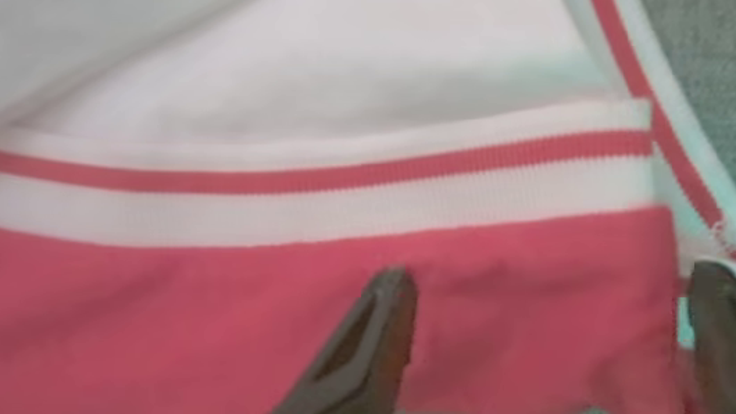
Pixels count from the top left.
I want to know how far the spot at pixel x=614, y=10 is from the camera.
~111 millimetres
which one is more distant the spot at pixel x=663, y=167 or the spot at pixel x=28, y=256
the spot at pixel x=28, y=256
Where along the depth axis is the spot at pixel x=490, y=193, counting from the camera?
~114 millimetres
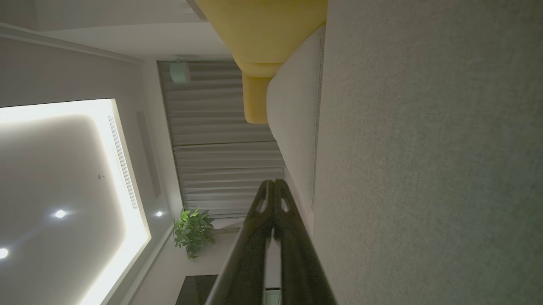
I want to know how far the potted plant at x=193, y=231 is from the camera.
~3438 millimetres
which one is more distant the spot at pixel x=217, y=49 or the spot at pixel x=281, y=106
the spot at pixel x=217, y=49
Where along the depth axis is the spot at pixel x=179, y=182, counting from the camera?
~4068 millimetres
